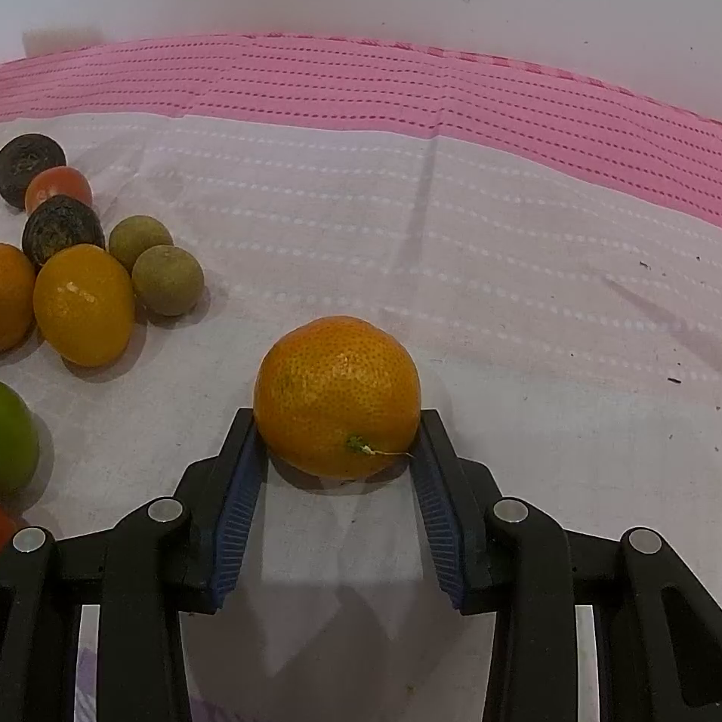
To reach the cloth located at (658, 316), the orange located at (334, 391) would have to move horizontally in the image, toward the right.
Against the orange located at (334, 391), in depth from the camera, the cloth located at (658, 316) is farther.
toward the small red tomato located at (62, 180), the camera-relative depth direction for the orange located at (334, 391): farther
